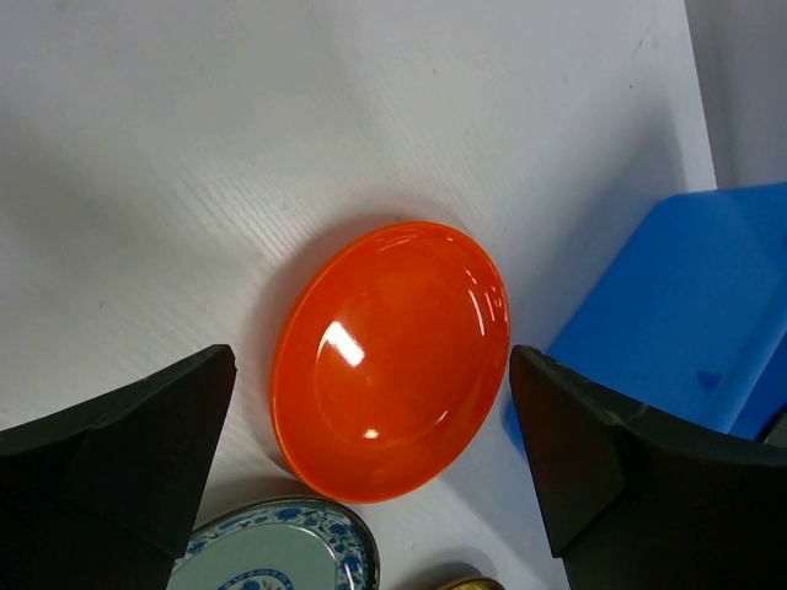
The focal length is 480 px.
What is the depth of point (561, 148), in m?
0.306
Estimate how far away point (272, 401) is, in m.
0.206
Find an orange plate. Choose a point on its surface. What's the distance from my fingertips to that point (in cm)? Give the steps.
Where the fingertips would meet: pixel (377, 354), depth ~ 14.9 cm
Orange plate: pixel (389, 363), depth ~ 25.7 cm
Forward = object depth - fingertip depth = 25.7 - 14.9 = 10.8 cm
Right of the fingertips ~ 0.2 cm
Down from the fingertips ~ 1.6 cm
Distance = sqrt(forward**2 + right**2 + down**2) = sqrt(10.8**2 + 0.2**2 + 1.6**2) = 10.9 cm
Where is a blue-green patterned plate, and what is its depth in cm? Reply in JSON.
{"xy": [290, 543], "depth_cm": 24.5}
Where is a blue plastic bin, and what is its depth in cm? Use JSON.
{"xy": [679, 328], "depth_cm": 28.0}
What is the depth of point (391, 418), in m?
0.267
